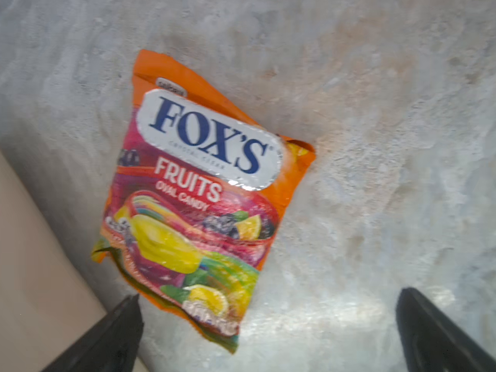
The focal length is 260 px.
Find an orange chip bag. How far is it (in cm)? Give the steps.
Pixel: (208, 176)
Edge pixels: (147, 297), (229, 100)
Size in the image = sqrt((229 - 147)**2 + (297 - 100)**2) = 213 px
Physical size ~ 14.2 cm
Depth = focal length * physical size / size in the image = 260 * 14.2 / 213 = 17.3 cm
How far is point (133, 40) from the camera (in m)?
0.20
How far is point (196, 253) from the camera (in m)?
0.17
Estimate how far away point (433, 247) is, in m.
0.16
